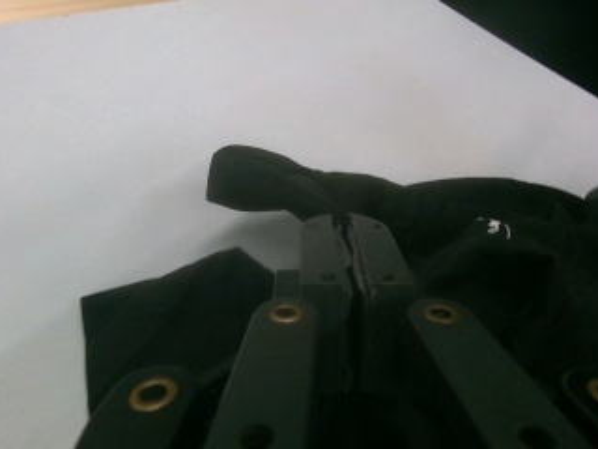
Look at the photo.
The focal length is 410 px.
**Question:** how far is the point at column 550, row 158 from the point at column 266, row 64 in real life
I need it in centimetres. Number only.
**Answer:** 24.2

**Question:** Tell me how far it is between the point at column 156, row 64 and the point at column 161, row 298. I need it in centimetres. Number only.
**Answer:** 17.8

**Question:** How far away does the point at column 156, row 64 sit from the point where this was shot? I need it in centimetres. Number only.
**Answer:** 27.0

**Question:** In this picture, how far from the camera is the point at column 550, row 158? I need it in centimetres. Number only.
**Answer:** 33.1

